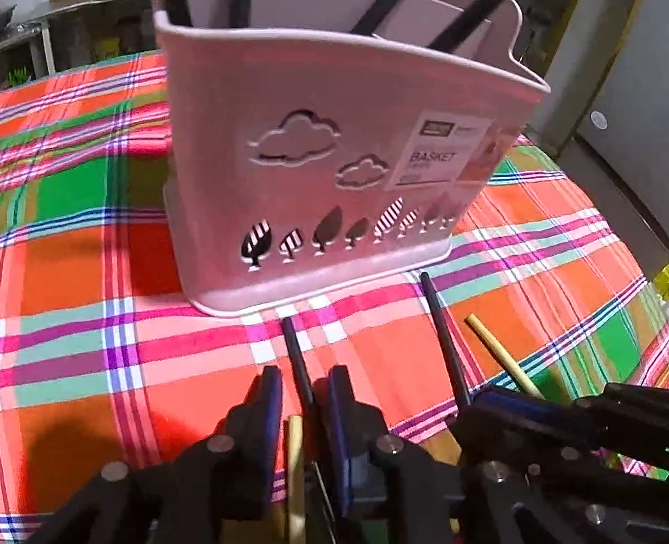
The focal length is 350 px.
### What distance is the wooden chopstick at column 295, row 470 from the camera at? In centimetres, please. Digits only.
10.5

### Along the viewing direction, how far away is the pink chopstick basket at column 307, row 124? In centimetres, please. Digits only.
8.4

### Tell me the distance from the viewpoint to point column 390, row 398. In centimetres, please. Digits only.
13.0

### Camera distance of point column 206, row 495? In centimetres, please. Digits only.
5.7

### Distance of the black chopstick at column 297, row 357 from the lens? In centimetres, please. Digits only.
13.0

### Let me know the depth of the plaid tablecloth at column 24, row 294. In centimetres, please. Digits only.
10.9

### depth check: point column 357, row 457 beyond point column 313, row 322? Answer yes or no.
no

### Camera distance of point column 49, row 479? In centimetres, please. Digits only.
7.4

